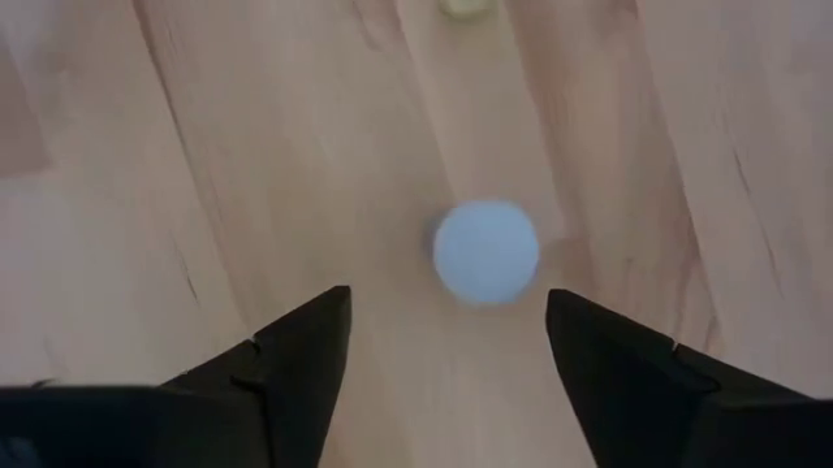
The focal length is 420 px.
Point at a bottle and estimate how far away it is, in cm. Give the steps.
Pixel: (486, 254)
Edge pixels: (432, 252), (539, 252)
Apparent span = 539 - 432 = 107 px
True span ≈ 2.6 cm
Distance from the camera = focal length * true span / apparent span = 420 * 2.6 / 107 = 10.2 cm
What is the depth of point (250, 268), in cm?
15.4
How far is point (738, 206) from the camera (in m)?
0.17
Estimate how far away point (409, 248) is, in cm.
15.9
